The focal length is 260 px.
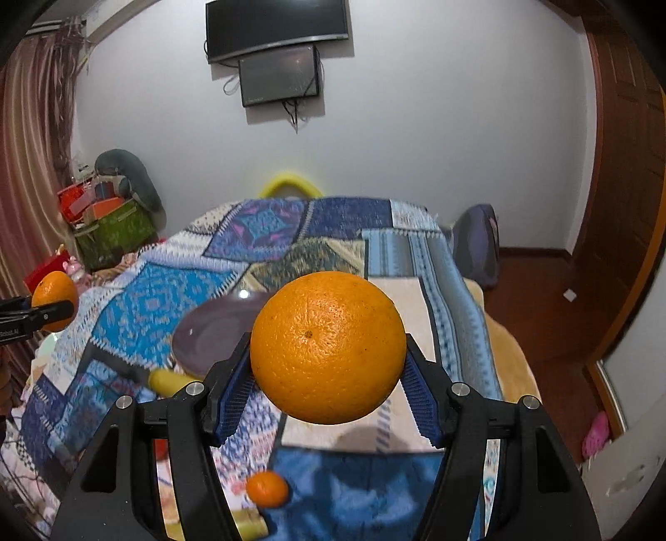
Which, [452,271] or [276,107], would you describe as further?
[276,107]

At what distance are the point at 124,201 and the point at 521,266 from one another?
104.11 inches

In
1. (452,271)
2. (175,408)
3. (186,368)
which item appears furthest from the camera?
(452,271)

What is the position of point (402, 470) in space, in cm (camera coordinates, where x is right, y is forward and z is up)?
(7.1, 18.1, -18.1)

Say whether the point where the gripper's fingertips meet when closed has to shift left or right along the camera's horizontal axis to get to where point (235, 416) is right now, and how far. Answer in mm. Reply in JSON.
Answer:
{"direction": "left", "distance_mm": 33}

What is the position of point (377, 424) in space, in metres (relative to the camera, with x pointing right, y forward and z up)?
(0.052, 0.225, -0.150)

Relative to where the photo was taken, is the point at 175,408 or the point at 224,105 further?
the point at 224,105

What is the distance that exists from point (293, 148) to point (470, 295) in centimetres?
118.1

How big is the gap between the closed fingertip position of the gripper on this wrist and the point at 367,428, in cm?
15.5

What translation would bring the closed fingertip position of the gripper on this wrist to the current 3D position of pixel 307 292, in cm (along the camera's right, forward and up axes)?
(-0.8, -3.1, 3.0)

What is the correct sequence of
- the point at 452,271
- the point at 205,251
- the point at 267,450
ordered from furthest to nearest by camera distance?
1. the point at 205,251
2. the point at 452,271
3. the point at 267,450

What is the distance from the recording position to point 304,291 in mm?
100

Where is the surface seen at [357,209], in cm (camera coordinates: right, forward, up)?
(7.6, 59.5, 15.7)

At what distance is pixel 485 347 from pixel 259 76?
1.362 m

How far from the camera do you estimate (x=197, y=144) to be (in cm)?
122.0

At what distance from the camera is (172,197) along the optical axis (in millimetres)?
1408

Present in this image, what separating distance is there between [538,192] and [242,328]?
1832mm

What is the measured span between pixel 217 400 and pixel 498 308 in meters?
1.422

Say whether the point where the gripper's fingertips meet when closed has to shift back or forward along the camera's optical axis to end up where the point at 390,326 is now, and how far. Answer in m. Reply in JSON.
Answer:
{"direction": "back", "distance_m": 0.035}

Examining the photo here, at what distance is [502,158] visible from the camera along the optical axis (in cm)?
111.5

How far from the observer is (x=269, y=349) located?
0.090m

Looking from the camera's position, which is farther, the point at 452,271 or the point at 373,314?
the point at 452,271

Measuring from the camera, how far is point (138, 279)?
46.4 centimetres

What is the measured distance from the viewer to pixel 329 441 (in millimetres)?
215

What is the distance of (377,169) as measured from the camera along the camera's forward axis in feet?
4.138

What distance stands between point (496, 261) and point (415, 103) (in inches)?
37.56

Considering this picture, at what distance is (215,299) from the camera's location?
15.47 inches
